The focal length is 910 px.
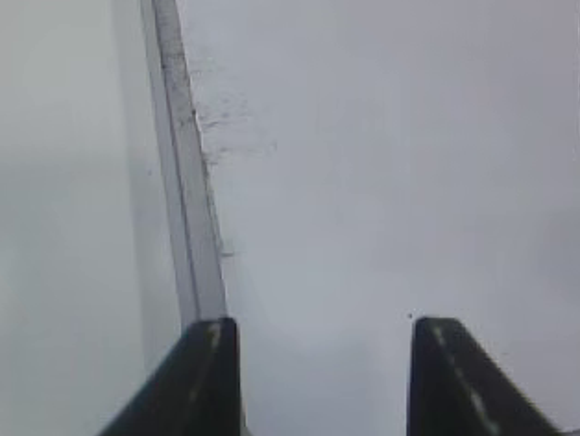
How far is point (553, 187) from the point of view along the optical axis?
14.88 inches

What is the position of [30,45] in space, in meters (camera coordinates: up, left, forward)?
(0.086, 0.129, 0.450)

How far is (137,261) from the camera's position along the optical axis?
376 mm

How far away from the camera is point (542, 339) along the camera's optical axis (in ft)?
1.12

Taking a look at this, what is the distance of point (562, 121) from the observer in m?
0.40

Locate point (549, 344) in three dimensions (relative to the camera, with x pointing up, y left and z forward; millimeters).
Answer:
(-46, -96, 339)

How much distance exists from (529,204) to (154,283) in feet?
0.51

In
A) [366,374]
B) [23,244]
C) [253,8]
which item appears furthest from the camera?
[253,8]

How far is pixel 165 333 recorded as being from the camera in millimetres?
356

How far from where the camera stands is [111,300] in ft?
1.20

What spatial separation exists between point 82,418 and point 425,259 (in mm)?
142

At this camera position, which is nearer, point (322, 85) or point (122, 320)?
point (122, 320)

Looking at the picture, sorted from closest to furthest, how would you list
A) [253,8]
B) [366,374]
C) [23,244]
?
[366,374] → [23,244] → [253,8]

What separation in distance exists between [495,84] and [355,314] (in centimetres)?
13.5

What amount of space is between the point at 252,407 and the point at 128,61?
0.19 m

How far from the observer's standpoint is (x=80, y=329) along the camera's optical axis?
36.0 cm

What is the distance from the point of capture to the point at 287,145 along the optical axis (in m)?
0.40

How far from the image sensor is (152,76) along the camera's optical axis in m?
0.43

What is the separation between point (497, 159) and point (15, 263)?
0.21m

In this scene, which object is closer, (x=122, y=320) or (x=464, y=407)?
(x=464, y=407)

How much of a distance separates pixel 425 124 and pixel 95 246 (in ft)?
0.50

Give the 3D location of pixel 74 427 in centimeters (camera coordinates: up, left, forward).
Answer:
(-7.5, 7.7, 33.8)

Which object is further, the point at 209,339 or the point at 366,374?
the point at 366,374
